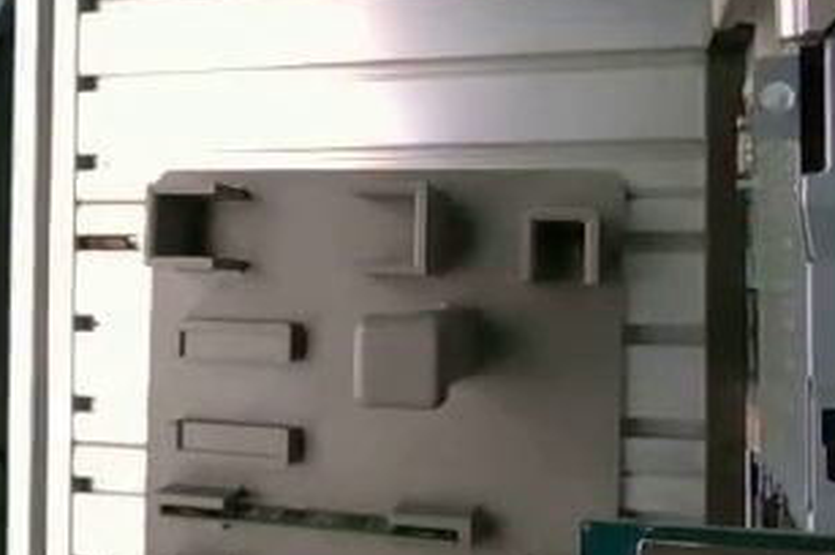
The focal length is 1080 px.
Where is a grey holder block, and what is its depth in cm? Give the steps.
Pixel: (420, 352)
Endpoints: (417, 311), (417, 409)
Span in the image = 409 − 311 = 98 px
Actual span ≈ 2.8 cm
Distance = focal length × actual span / span in the image = 1080 × 2.8 / 98 = 30.9 cm
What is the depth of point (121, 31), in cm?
44.8
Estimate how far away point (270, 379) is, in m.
0.416
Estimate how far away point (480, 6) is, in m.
0.413
